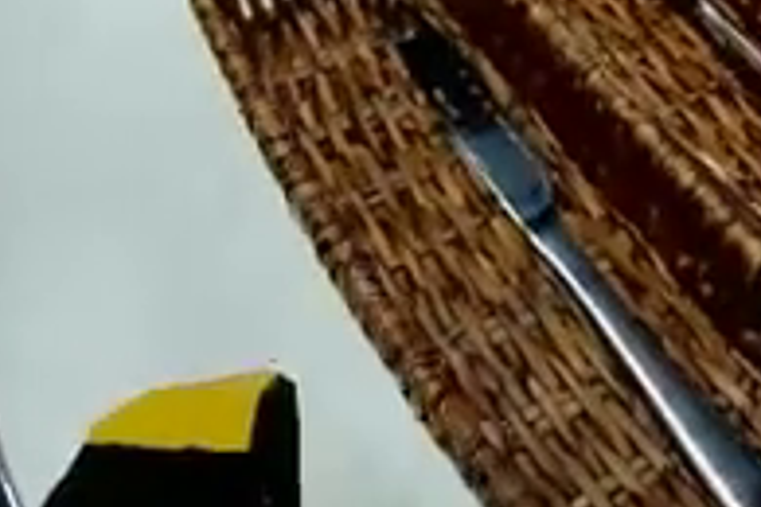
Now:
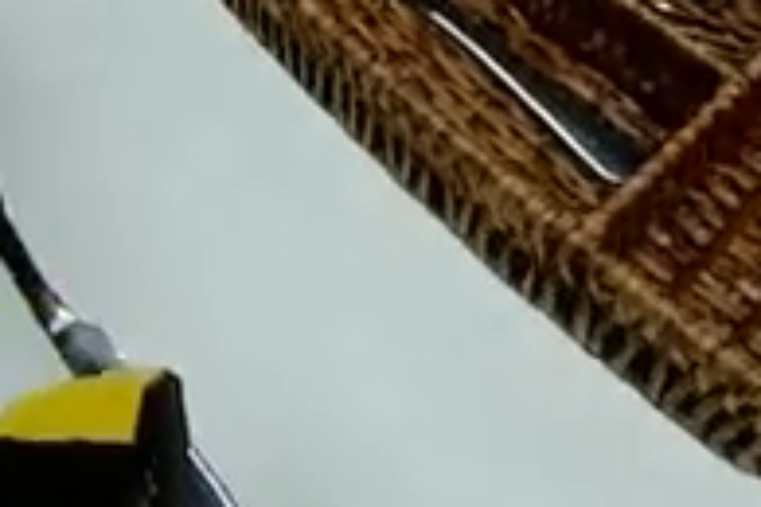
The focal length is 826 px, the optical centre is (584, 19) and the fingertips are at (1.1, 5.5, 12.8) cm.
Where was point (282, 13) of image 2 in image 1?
[342, 216]
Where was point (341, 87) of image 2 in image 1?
[409, 340]
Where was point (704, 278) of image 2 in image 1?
out of view
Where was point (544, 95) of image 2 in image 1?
[680, 395]
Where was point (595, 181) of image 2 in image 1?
out of view
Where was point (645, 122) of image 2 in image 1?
out of view
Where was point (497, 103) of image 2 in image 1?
[616, 398]
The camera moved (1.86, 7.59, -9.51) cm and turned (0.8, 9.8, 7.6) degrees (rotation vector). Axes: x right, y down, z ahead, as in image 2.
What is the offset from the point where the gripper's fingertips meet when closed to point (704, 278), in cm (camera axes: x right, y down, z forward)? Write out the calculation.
Match in image 1: out of view, so can't triangulate
Depth by eye ≈ 26.0 cm
Right of the camera ≈ 3.9 cm
Down from the camera ≈ 8.5 cm
From the fingertips = (right, down, depth) - fingertips = (3.9, 8.5, 26.0) - (1.1, 5.5, 12.8) = (2.8, 3.0, 13.2) cm
Is that point where the fingertips would close? no
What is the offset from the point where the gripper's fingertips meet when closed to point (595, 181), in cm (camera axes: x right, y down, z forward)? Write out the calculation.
Match in image 1: out of view, so can't triangulate
Depth by eye ≈ 28.3 cm
Right of the camera = (x - centre x) * depth / focal length = (595 - 584) * 28.3 / 826 = 0.4 cm
Down from the camera = (y - centre y) * depth / focal length = (181 - 19) * 28.3 / 826 = 5.6 cm
From the fingertips = (right, down, depth) - fingertips = (0.4, 5.6, 28.3) - (1.1, 5.5, 12.8) = (-0.7, 0.1, 15.5) cm
Is that point where the fingertips would close? no
